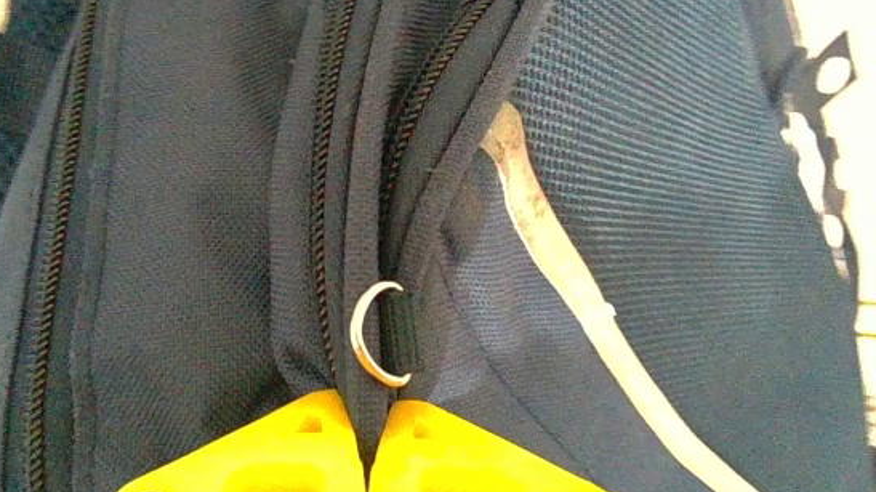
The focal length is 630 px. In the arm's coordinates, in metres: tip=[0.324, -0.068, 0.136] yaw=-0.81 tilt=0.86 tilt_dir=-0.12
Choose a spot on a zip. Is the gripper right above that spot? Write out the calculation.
Zip: at (34, 417)
Going straight down, the gripper lands at: (266, 394)
Gap right in the image ≈ -0.035 m
Gap up in the image ≈ -0.002 m
Image right, in the arm's axes = (cos(yaw), sin(yaw)) = (cos(-0.81), sin(-0.81)) = (0.689, -0.724)
Image up, in the arm's axes = (-sin(yaw), cos(yaw)) = (0.724, 0.689)
Move = gap right · image right + gap up · image up = -0.035 · (0.689, -0.724) + (-0.002) · (0.724, 0.689) = (-0.026, 0.024) m
New position = tip + move = (0.324, -0.068) + (-0.026, 0.024) = (0.298, -0.044) m
Distance to move = √((-0.026)² + 0.024²) = 0.035 m
Lined up (within 0.02 m)? 0.035 ≥ 0.02, so no
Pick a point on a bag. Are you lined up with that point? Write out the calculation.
Bag: at (293, 112)
Going straight down, the gripper lands at: (266, 394)
Gap right in the image ≈ -0.004 m
Gap up in the image ≈ 0.049 m
Image right, in the arm's axes = (cos(yaw), sin(yaw)) = (cos(-0.81), sin(-0.81)) = (0.689, -0.724)
Image up, in the arm's axes = (-sin(yaw), cos(yaw)) = (0.724, 0.689)
Move = gap right · image right + gap up · image up = -0.004 · (0.689, -0.724) + 0.049 · (0.724, 0.689) = (0.033, 0.037) m
New position = tip + move = (0.324, -0.068) + (0.033, 0.037) = (0.357, -0.031) m
Distance to move = √(0.033² + 0.037²) = 0.050 m
Lined up (within 0.02 m)? 0.050 ≥ 0.02, so no
